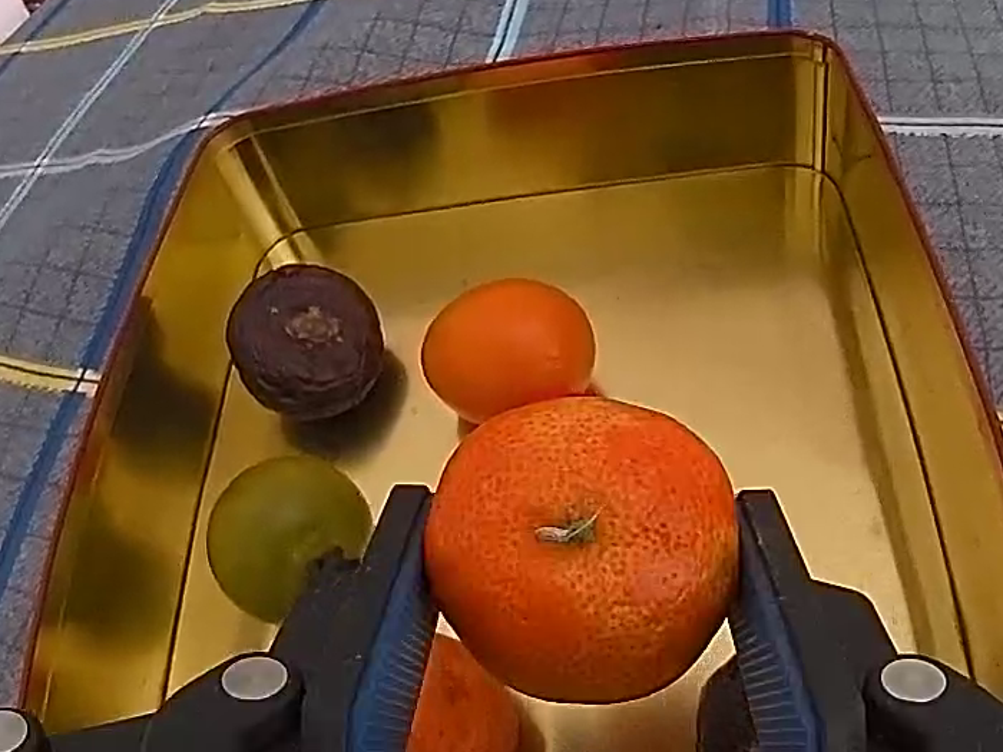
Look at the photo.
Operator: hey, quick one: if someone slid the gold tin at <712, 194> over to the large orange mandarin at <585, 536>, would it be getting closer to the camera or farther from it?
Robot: closer
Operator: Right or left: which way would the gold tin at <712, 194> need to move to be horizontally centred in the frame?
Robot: left
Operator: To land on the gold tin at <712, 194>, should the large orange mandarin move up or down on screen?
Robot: up
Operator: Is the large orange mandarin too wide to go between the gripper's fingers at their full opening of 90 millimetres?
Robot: No
